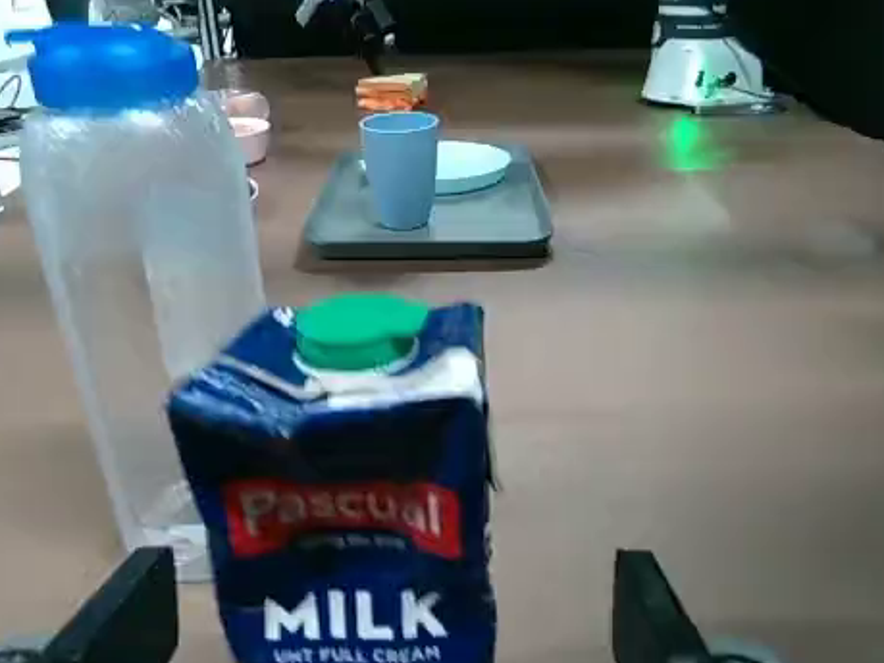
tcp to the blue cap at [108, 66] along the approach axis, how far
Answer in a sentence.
The blue cap at [108, 66] lies ahead of the gripper tips, along the gripper axis, by 12.8 centimetres.

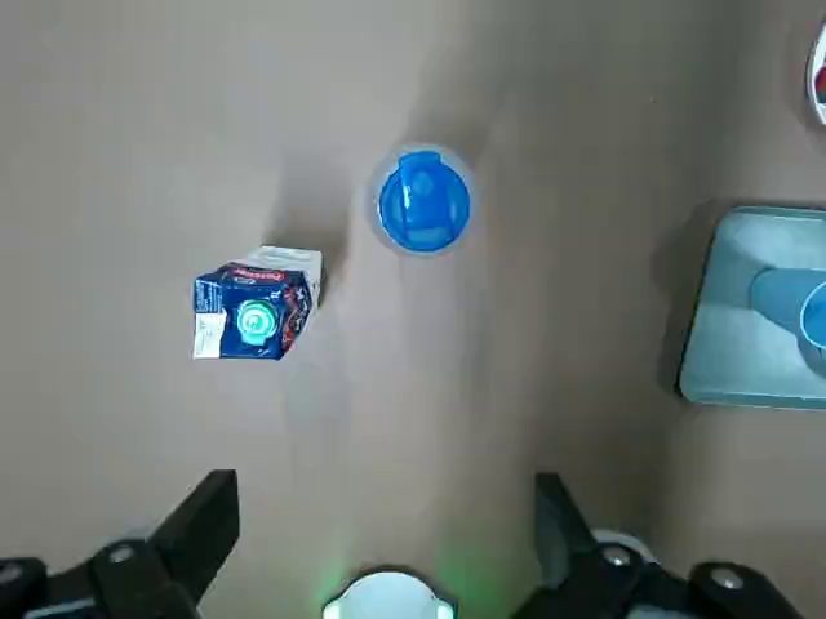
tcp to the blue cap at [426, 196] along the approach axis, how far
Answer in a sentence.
The blue cap at [426, 196] lies ahead of the gripper tips, along the gripper axis, by 19.1 centimetres.

